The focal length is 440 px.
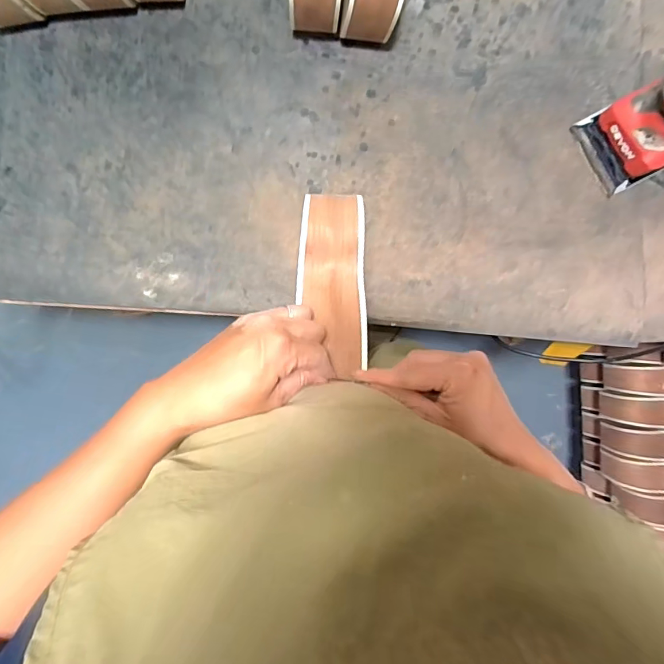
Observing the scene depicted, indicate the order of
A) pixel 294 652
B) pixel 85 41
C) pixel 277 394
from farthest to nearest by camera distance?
1. pixel 85 41
2. pixel 277 394
3. pixel 294 652

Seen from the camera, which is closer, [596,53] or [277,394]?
[277,394]

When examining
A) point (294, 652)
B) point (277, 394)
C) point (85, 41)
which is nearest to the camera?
point (294, 652)

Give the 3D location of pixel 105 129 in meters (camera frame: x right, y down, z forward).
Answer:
(-0.303, -0.272, 0.545)

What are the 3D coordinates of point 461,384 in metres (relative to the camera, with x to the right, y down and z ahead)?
(0.101, 0.040, 0.356)

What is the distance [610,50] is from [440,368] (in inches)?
21.21

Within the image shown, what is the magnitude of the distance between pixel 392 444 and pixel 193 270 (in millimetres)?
403

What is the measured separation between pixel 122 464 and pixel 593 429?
3.879 ft

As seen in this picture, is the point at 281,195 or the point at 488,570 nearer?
the point at 488,570

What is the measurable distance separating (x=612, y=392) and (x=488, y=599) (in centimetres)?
110.9

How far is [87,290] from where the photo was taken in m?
0.547

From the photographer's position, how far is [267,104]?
1.833 ft

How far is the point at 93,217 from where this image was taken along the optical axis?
54.7 cm

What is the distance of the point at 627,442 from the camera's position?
1.064 meters

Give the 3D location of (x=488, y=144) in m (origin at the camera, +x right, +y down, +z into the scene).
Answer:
(0.208, -0.251, 0.581)

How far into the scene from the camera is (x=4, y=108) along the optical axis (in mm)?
536

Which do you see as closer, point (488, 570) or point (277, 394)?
point (488, 570)

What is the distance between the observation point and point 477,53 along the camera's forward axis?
22.60 inches

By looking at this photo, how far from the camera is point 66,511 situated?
0.304 meters

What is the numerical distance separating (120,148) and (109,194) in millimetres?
64

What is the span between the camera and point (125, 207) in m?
0.549

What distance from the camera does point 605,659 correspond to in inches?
6.13

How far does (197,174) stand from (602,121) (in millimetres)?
521
